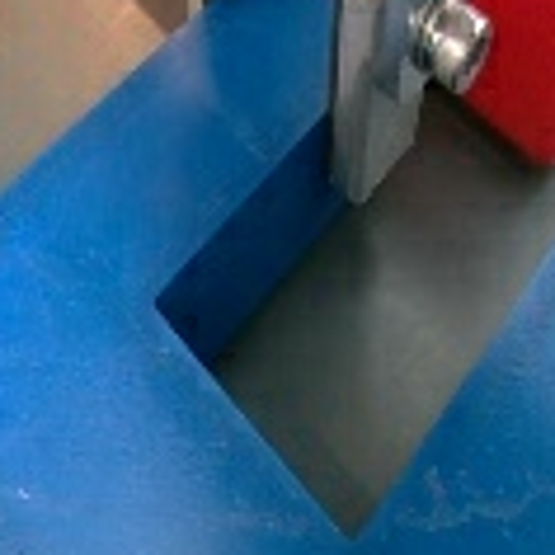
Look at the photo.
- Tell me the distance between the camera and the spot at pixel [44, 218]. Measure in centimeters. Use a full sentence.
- Judging by eye, the spot at pixel [44, 218] is 13.0 centimeters from the camera.
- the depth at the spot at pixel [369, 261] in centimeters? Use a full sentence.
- The range from the camera to the spot at pixel [369, 261] is 15.5 centimeters.
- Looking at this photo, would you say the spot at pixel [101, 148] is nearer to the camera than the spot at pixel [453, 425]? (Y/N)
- N
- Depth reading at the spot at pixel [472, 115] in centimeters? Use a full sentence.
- The spot at pixel [472, 115] is at a depth of 17.4 centimeters.
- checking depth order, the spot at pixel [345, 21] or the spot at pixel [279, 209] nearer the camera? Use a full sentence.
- Of the spot at pixel [345, 21] and the spot at pixel [279, 209], the one in front from the camera's view is the spot at pixel [345, 21].
